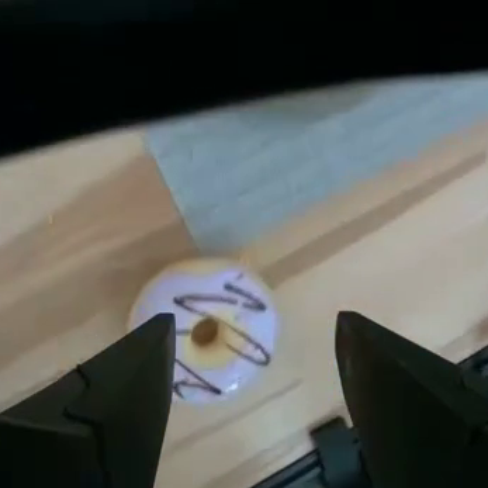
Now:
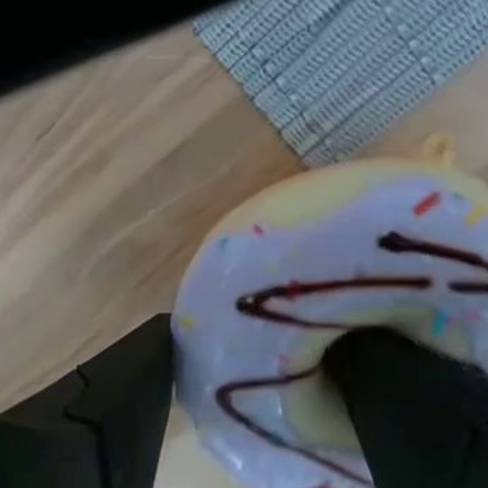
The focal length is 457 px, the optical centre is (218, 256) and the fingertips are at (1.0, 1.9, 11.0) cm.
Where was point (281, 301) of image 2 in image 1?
[190, 301]
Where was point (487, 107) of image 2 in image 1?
[266, 246]
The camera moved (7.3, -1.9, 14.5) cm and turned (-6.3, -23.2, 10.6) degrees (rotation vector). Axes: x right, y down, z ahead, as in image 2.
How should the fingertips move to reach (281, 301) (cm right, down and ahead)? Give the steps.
Match in image 1: (190, 301)
Lens distortion: small
Corrected for the turn = (190, 301) rotated by (6.3, 23.2, -10.6) degrees = (385, 238)
Disparity in x = 385 - 281 = 104 px
Pixels from centre = 385 - 218 = 167 px
Depth = (focal length * move right - pixels from centre * move ahead) / disparity = (457 * 7.3 - 167 * 14.5) / 104 = (3336.1 - 2421.5) / 104 = 914.6 / 104 = 8.8 cm
Right of the camera = (x - centre x) * depth / focal length = (281 - 218) * 8.8 / 457 = 1.2 cm
Down from the camera = (y - centre y) * depth / focal length = (301 - 256) * 8.8 / 457 = 0.9 cm
From the fingertips = (right, down, depth) - fingertips = (1.2, 0.9, 8.8) - (1.0, 1.9, 11.0) = (0.2, -1.0, -2.2) cm
Between the fingers? maybe
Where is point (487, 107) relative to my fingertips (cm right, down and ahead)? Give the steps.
Match in image 1: (266, 246)
Lens distortion: small
Corrected for the turn = (266, 246) rotated by (6.3, 23.2, -10.6) degrees = (466, 161)
Disparity in y = 161 - 107 = 54 px
Pixels from centre = 161 - 256 = -95 px
Depth = (focal length * move down - pixels from centre * move ahead) / disparity = (457 * (-1.9) - (-95) * 14.5) / 54 = (-868.3 - (-1377.5)) / 54 = 509.2 / 54 = 9.4 cm
Right of the camera = (x - centre x) * depth / focal length = (487 - 218) * 9.4 / 457 = 5.5 cm
Down from the camera = (y - centre y) * depth / focal length = (107 - 256) * 9.4 / 457 = -3.1 cm
From the fingertips = (right, down, depth) - fingertips = (5.5, -3.1, 9.4) - (1.0, 1.9, 11.0) = (4.5, -5.0, -1.6) cm
Between the fingers? no
